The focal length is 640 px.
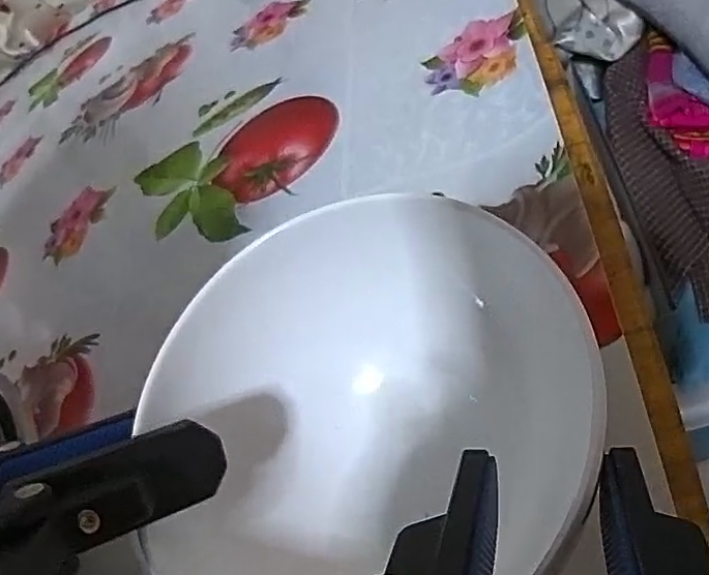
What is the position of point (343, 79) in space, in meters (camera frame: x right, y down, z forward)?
(-0.009, -0.102, 0.304)

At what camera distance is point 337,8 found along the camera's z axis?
35.3 centimetres

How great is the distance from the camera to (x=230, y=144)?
316 mm

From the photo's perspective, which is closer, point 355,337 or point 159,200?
point 355,337

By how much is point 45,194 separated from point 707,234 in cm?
50.0

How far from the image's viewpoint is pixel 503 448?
0.15 meters

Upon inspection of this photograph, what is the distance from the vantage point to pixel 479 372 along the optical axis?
158mm

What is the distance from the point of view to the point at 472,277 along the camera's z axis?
0.15 metres

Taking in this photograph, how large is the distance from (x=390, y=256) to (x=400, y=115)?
4.87 inches

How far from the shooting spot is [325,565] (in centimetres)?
15.4

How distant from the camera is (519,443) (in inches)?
5.54

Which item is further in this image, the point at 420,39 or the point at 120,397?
the point at 420,39

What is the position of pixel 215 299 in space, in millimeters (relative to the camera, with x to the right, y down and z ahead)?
(-37, 3, 167)

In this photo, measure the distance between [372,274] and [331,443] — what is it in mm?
48

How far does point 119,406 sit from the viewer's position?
250 millimetres

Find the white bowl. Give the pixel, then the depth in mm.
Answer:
[376, 397], 175 mm

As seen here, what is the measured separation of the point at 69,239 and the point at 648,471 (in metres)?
0.32

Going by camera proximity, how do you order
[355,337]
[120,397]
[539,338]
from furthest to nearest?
[120,397] → [355,337] → [539,338]
